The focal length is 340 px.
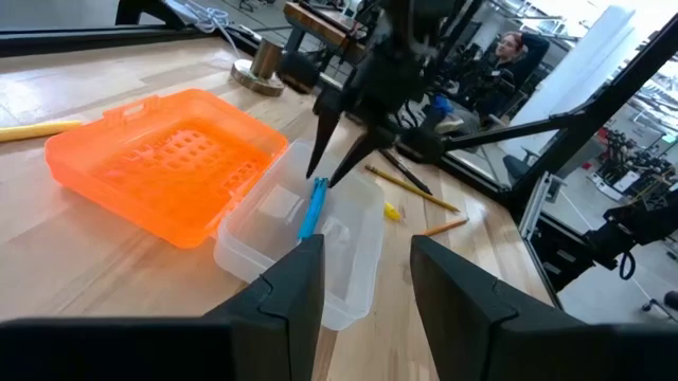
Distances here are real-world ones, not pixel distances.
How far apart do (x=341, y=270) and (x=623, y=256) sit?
0.817 m

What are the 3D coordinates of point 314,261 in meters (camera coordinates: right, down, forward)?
(-0.007, 0.017, 0.084)

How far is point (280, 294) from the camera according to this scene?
2.64 inches

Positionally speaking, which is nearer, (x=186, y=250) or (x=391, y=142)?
(x=186, y=250)

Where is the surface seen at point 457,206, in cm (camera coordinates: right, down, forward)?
(21.3, 2.4, 63.2)

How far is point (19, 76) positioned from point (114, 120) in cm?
12.7

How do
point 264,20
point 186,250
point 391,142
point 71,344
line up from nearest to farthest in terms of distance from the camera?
point 71,344 → point 186,250 → point 391,142 → point 264,20

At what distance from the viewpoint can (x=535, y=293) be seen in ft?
1.677

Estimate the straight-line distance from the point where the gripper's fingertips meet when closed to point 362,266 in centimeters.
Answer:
22.5

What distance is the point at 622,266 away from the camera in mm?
806

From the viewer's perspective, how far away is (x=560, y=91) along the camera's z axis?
3730 mm

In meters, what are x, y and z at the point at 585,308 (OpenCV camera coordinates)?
(1.883, 0.886, 2.621)

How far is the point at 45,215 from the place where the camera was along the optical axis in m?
0.240

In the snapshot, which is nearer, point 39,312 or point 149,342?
point 149,342

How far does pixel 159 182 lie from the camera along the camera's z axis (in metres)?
0.313

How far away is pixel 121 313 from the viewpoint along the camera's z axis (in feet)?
0.702

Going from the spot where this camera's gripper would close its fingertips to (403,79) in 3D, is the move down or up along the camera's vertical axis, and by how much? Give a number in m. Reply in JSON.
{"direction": "up", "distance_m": 0.123}

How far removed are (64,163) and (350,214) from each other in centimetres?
28.6

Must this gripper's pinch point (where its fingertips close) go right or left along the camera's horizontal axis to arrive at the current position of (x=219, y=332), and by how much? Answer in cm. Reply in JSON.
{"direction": "left", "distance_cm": 2.3}

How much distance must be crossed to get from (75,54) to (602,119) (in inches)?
33.54

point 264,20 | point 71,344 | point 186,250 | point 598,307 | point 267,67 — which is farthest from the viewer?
point 264,20

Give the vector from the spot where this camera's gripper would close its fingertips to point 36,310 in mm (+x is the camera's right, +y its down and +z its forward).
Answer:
(-184, 48, 85)

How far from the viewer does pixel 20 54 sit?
361 mm

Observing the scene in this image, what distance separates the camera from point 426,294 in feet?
0.295

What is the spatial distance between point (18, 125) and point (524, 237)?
2.491 ft

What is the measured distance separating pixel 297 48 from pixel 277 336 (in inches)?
78.62
